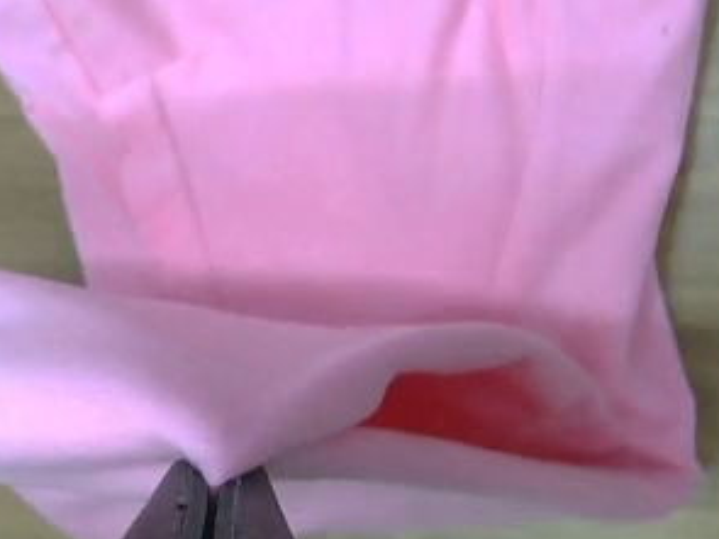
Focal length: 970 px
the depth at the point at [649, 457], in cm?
28.0 cm
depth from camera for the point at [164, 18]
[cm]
35.5 cm
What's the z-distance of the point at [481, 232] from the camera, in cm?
30.3 cm
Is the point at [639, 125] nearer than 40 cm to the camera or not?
Yes
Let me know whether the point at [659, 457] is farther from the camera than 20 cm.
Yes
